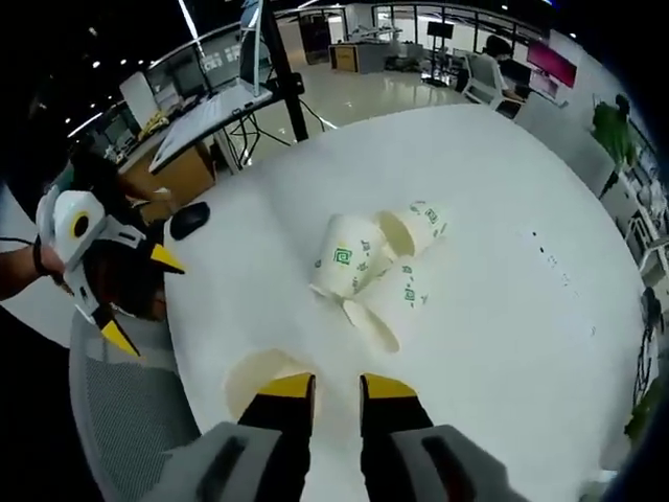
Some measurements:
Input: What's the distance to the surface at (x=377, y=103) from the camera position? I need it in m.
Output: Roughly 2.085 m.
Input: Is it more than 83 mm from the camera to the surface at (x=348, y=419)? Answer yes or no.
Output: Yes.
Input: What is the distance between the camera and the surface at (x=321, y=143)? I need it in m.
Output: Roughly 0.437 m.
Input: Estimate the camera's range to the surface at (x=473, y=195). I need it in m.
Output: Roughly 0.322 m.
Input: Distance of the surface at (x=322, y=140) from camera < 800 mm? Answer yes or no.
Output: Yes.
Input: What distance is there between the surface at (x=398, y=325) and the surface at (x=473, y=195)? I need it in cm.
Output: Roughly 30.1 cm.
